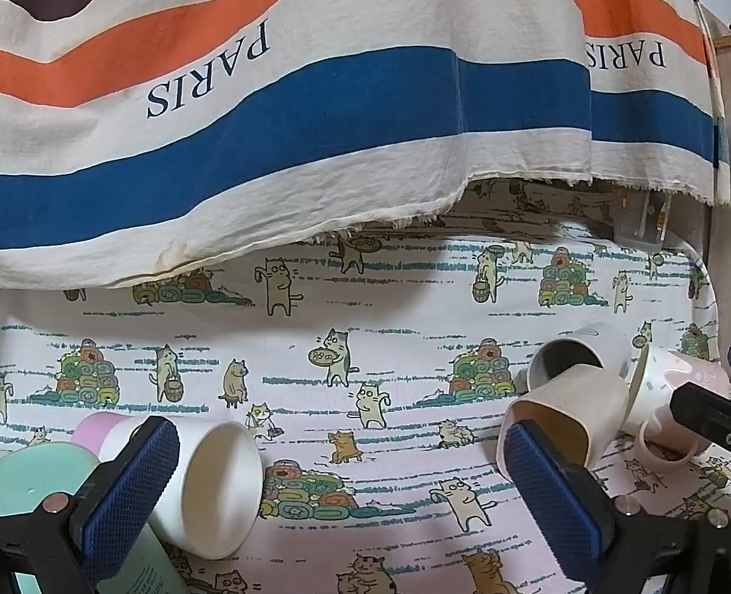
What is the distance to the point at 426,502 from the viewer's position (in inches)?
8.86

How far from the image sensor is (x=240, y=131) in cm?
22.3

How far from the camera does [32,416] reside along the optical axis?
265mm

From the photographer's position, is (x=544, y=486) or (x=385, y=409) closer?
(x=544, y=486)

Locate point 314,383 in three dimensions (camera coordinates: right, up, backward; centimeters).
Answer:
(-4.5, -7.7, -33.9)

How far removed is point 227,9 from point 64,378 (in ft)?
1.22

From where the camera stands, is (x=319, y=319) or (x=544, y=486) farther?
(x=319, y=319)

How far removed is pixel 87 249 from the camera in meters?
0.23

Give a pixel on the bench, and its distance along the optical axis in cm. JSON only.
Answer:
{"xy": [403, 549], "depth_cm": 18.6}

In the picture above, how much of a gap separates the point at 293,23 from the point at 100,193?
18.9cm

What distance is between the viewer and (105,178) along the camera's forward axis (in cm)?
24.0

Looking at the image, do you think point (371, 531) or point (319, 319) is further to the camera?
point (319, 319)

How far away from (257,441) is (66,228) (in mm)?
229

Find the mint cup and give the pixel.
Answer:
(145, 593)

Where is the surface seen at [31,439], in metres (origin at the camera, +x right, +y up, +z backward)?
(-0.325, -0.139, -0.254)

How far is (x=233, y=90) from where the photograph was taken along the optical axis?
0.23 m

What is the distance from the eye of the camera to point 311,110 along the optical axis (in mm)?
211

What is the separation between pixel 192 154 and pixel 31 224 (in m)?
0.15

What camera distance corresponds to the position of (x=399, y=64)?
0.21 meters
